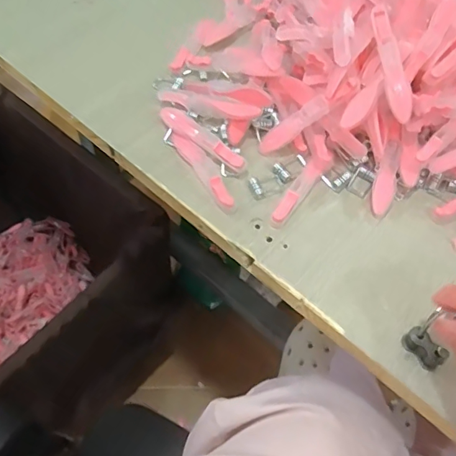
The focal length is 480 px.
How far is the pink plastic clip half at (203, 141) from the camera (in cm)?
33.4
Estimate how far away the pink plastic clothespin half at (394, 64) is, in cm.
31.3
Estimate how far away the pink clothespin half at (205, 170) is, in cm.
32.6
